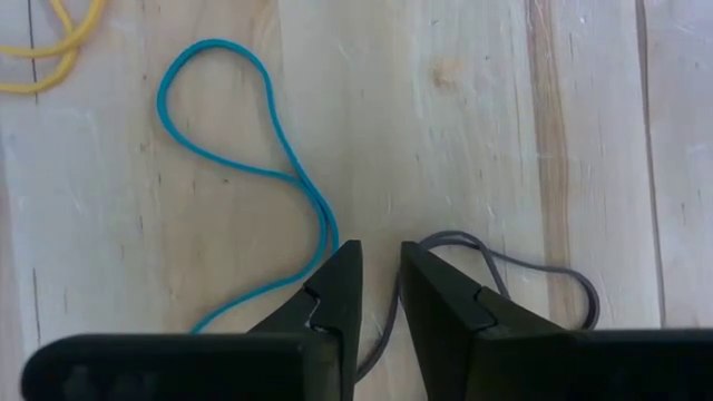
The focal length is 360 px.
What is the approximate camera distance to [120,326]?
0.383ft

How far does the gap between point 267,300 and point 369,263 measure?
36 millimetres

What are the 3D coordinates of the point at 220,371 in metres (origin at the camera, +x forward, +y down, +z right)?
(0.034, 0.016, -0.013)

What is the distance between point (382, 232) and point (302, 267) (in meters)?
0.030

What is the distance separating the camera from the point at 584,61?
0.432 feet

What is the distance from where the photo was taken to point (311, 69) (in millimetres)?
123

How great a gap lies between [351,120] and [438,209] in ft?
0.141

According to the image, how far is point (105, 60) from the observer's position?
0.116 m

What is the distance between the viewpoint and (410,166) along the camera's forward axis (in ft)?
0.413

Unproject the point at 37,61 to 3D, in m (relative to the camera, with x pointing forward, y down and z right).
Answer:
(0.114, -0.044, -0.102)

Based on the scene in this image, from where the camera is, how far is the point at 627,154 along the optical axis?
13.3cm

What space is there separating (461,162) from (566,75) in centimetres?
5.1

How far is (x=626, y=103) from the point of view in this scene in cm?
13.3

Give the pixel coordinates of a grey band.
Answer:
[524,267]

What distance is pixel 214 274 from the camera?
12.0 cm
